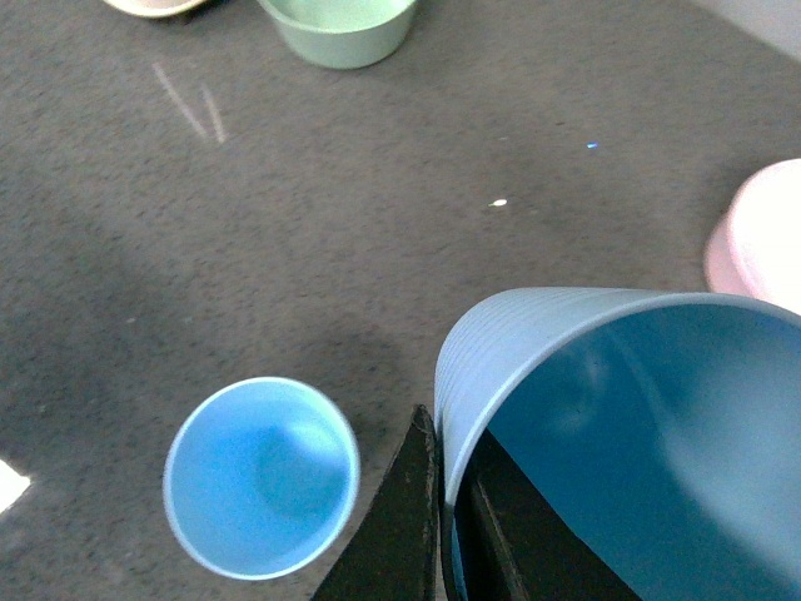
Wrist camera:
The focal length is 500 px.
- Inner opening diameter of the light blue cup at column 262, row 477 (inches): 3
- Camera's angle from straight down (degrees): 21
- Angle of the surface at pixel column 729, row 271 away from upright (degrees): 13
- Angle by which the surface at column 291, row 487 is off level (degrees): 4
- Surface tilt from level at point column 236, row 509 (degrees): 76
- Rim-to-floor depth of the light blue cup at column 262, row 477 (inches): 3
